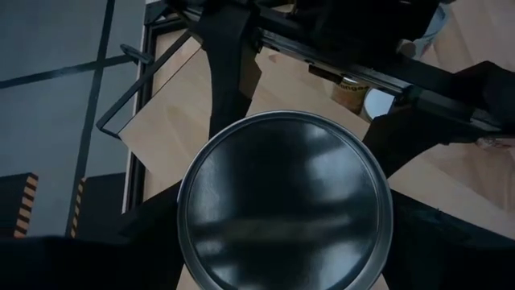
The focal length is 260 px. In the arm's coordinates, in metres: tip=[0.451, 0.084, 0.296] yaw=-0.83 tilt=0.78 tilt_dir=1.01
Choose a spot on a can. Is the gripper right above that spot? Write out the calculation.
Can: at (349, 91)
Where the gripper would land: (283, 193)
Gap right in the image ≈ 0.060 m
Gap up in the image ≈ 0.184 m
Image right, in the arm's axes = (cos(yaw), sin(yaw)) = (cos(-0.83), sin(-0.83)) = (0.675, -0.738)
Image up, in the arm's axes = (-sin(yaw), cos(yaw)) = (0.738, 0.675)
Move = gap right × image right + gap up × image up = 0.060 × (0.675, -0.738) + 0.184 × (0.738, 0.675) = (0.176, 0.080) m
Goal = tip + move = (0.451, 0.084) + (0.176, 0.080) = (0.627, 0.164) m
Distance to move = √(0.176² + 0.080²) = 0.193 m
Lined up (within 0.02 m)? 0.193 ≥ 0.02, so no
